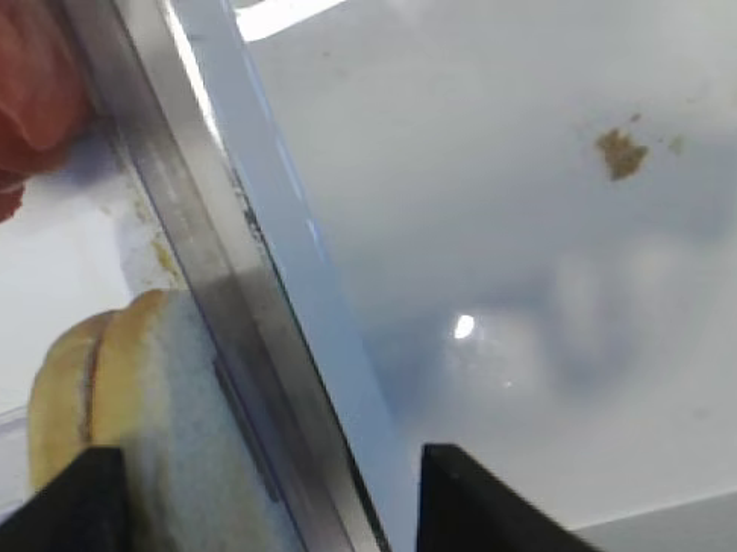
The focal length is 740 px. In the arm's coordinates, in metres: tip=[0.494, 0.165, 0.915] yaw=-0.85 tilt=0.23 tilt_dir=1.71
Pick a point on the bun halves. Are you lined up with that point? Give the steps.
Bun halves: at (182, 533)
Going straight down, the gripper lands at: (326, 359)
Gap right in the image ≈ -0.017 m
Gap up in the image ≈ -0.010 m
Image right, in the arm's axes = (cos(yaw), sin(yaw)) = (cos(-0.85), sin(-0.85)) = (0.660, -0.751)
Image up, in the arm's axes = (-sin(yaw), cos(yaw)) = (0.751, 0.660)
Move = gap right × image right + gap up × image up = -0.017 × (0.660, -0.751) + (-0.010) × (0.751, 0.660) = (-0.019, 0.006) m
New position = tip + move = (0.494, 0.165) + (-0.019, 0.006) = (0.475, 0.171) m
Distance to move = √((-0.019)² + 0.006²) = 0.01992 m
Lined up (within 0.02 m)? 0.01992 < 0.02, so yes
